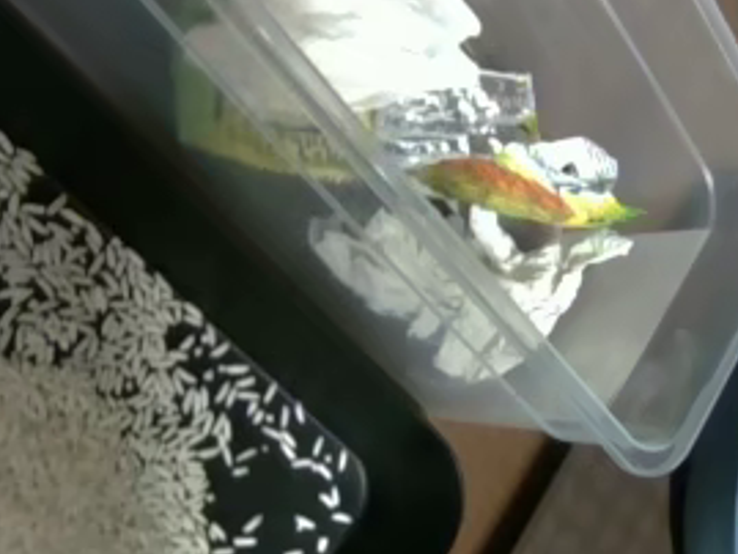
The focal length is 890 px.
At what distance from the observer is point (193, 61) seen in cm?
22.7

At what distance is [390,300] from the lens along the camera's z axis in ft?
0.859

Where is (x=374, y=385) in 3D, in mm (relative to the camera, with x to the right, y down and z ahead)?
(3, 34, 283)

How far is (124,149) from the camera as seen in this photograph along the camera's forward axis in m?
0.265

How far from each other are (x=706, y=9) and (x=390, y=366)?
0.150 meters

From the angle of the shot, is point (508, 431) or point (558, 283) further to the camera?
point (508, 431)

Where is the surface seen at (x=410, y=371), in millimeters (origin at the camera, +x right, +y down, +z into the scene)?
(14, 31, 293)

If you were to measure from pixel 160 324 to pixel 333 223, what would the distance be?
5.9cm

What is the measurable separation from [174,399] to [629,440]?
130mm

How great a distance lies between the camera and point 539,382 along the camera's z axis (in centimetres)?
23.2

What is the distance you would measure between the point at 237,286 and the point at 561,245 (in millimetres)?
102

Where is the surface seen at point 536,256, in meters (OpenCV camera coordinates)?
(0.056, -0.007, 0.297)

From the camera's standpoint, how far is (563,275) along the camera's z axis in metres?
0.297

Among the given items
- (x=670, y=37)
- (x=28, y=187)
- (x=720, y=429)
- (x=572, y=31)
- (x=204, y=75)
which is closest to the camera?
(x=204, y=75)

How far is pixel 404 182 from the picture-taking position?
203 millimetres

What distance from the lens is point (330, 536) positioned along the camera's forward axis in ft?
0.953

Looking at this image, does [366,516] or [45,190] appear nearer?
[45,190]

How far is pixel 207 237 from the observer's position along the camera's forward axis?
0.272m

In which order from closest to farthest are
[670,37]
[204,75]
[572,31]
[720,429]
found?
[204,75], [670,37], [572,31], [720,429]

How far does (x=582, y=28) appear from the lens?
29.9 cm

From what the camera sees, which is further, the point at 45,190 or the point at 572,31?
the point at 572,31

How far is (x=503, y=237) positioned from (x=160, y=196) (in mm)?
108

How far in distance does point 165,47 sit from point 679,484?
0.277m
